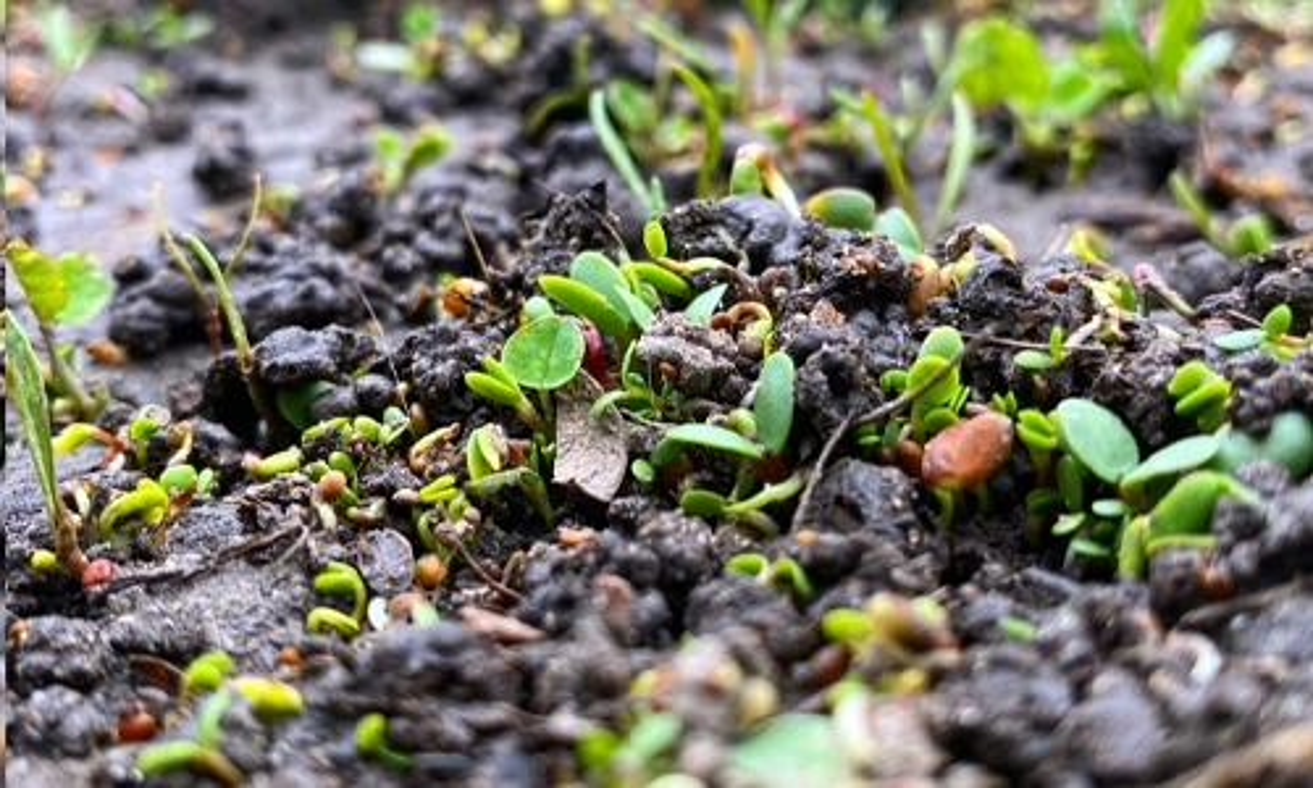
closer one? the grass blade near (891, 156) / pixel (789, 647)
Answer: pixel (789, 647)
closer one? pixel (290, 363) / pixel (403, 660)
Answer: pixel (403, 660)
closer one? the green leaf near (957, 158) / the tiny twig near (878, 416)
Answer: tiny twig
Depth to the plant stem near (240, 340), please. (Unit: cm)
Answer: 17.9
